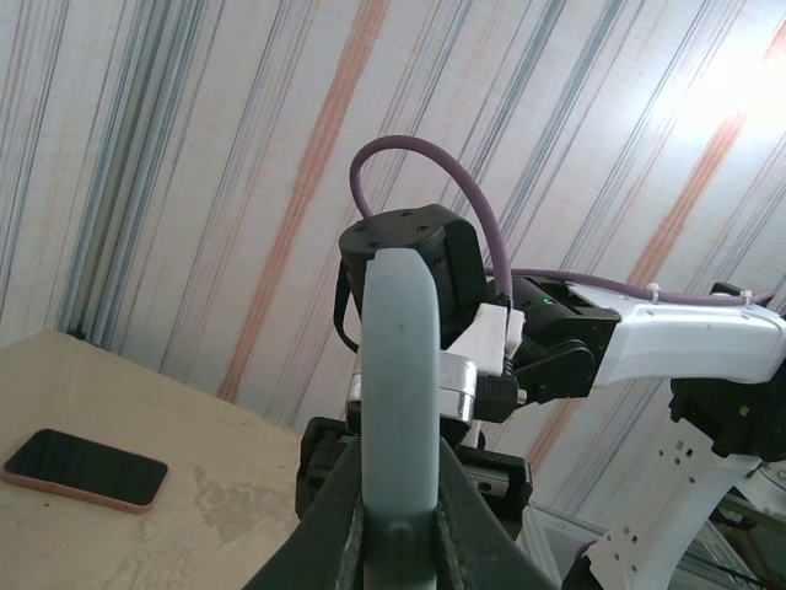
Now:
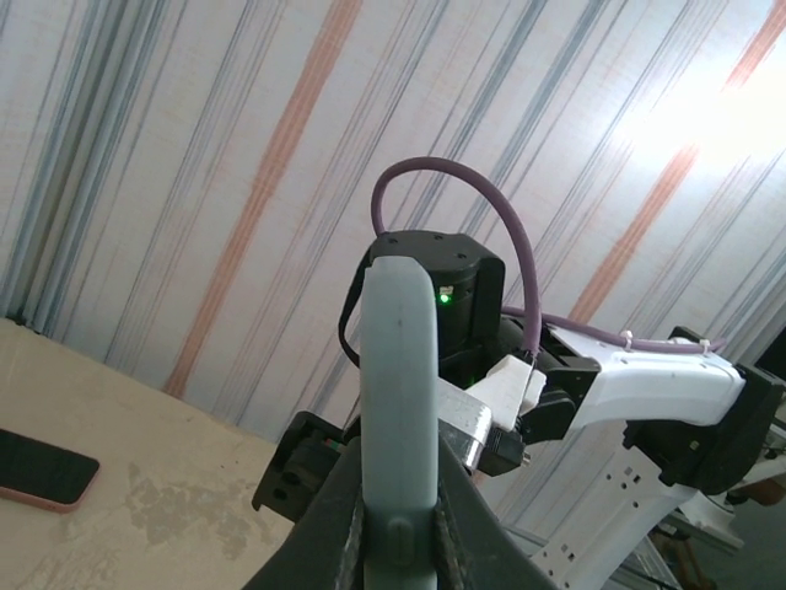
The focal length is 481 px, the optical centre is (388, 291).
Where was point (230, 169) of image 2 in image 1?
[270, 174]
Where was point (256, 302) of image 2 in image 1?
[302, 304]
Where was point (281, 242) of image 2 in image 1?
[324, 243]
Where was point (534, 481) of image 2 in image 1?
[592, 469]
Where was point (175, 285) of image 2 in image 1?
[223, 292]
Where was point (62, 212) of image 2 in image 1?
[113, 228]
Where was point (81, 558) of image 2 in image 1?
[161, 556]
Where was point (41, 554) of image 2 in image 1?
[124, 553]
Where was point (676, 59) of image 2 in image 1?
[716, 25]
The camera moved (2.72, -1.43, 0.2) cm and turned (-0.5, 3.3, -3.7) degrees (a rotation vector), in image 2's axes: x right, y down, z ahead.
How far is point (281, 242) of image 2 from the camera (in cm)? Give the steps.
Same point in image 1: (324, 243)
Lens distortion: small
With the camera's turn undone = (324, 243) rotated by (0.5, -3.3, 3.7) degrees = (299, 233)
Disparity in x = 299 − 281 = 18 px
Pixels from centre = 299 − 388 = -89 px
Depth = (focal length × move right − pixels from centre × move ahead) / disparity = (481 × 2.72 − (-89) × 0.2) / 18 = (1308.32 − (-17.8)) / 18 = 1326.12 / 18 = 73.7 cm
